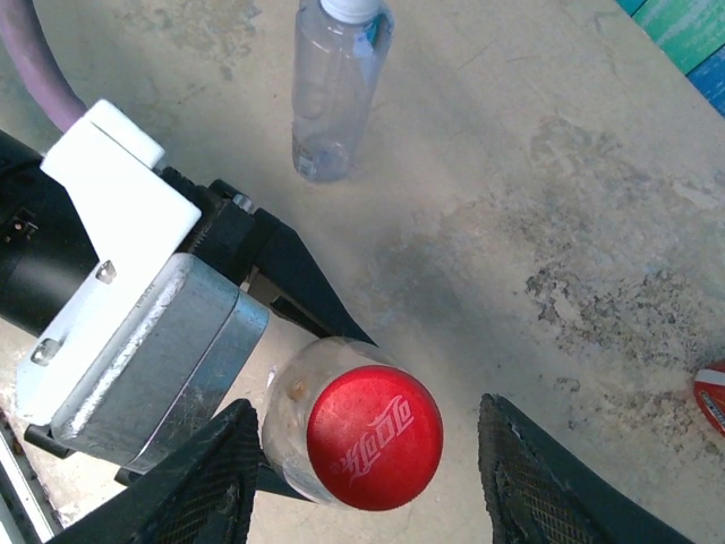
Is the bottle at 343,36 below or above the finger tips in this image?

above

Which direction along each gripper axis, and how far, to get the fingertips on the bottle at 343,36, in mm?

14 to the left, 74 up, 197 forward

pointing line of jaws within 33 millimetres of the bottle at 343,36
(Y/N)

N

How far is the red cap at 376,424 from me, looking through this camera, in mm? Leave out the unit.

95

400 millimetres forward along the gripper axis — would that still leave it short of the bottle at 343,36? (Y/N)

N

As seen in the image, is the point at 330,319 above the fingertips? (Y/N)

Y

